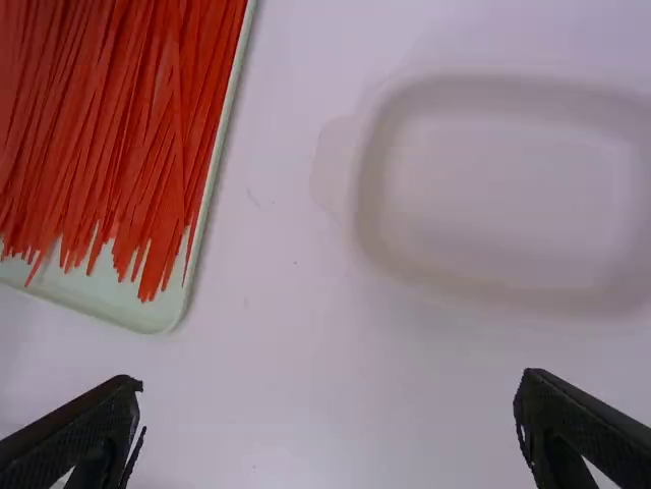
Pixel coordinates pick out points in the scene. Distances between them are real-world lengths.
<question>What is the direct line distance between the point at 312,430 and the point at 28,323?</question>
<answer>Looks like 277 mm.</answer>
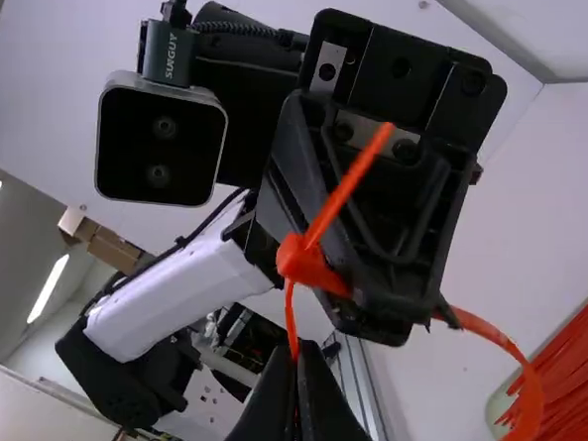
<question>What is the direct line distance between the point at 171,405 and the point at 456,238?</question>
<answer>Looks like 624 mm.</answer>
